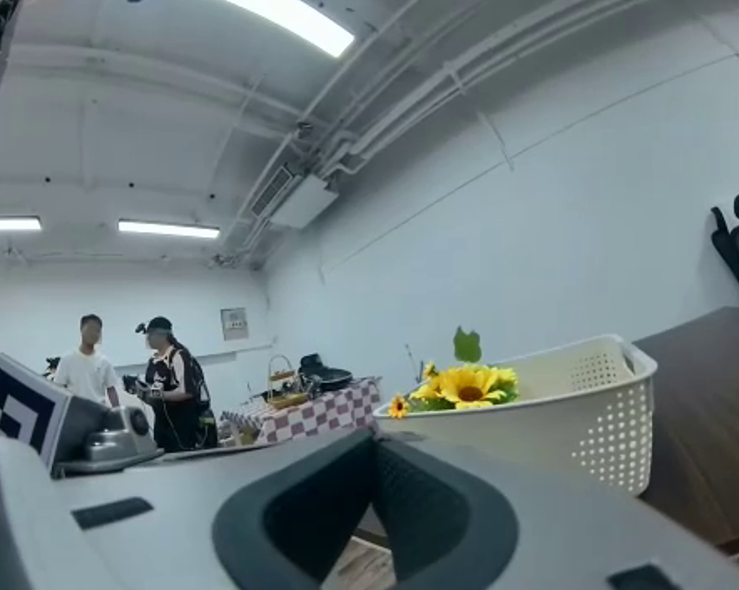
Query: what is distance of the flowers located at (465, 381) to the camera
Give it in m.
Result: 0.33m
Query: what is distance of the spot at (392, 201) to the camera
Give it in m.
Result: 2.58m
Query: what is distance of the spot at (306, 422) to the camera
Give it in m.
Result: 1.38m
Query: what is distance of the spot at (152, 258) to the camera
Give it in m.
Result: 3.36m
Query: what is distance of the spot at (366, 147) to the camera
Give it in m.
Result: 2.19m
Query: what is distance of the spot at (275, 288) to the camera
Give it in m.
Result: 4.36m
